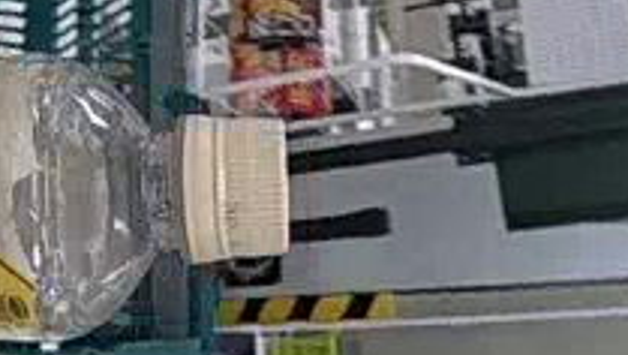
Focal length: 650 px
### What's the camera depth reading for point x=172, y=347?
0.37 m

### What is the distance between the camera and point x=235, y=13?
1.54 m

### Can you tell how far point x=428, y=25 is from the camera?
7.81 m

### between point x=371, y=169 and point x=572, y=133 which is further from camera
point x=371, y=169

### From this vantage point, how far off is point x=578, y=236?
2.00 m

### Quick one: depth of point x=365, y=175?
2.24 m

